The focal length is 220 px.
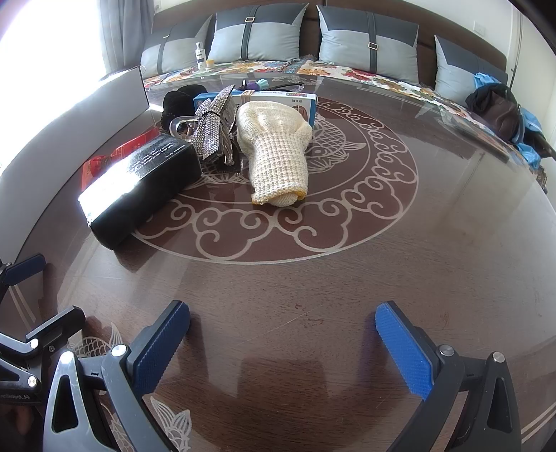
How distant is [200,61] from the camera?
33.71 inches

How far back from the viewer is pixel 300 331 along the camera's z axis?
0.343ft

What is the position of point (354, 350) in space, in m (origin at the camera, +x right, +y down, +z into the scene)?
(0.040, 0.064, 0.096)

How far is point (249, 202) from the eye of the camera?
0.534 feet

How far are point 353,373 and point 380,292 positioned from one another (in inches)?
1.95

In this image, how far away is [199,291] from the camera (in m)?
0.12

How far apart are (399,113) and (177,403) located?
451 mm

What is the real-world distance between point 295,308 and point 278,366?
33mm

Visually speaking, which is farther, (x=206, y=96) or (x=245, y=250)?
(x=206, y=96)

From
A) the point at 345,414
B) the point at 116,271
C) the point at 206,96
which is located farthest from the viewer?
the point at 206,96

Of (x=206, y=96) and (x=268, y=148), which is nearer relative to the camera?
(x=268, y=148)

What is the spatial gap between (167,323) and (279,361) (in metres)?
0.06

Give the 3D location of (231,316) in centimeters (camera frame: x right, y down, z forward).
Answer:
(-2.5, 4.8, 11.0)

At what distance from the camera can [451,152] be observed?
0.23 metres

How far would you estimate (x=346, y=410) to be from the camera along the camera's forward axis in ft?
0.25

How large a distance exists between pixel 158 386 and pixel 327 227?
0.14 m

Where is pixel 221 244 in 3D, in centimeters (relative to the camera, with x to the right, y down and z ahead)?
(-3.7, 1.2, 13.9)

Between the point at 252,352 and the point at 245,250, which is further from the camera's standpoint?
the point at 245,250

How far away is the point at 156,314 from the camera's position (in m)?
0.11

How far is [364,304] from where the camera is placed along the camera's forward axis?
11.2 cm

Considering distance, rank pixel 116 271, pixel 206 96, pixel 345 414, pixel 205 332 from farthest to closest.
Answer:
pixel 206 96, pixel 116 271, pixel 205 332, pixel 345 414

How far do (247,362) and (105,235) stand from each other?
0.13 metres

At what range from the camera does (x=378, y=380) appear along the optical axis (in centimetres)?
8.4
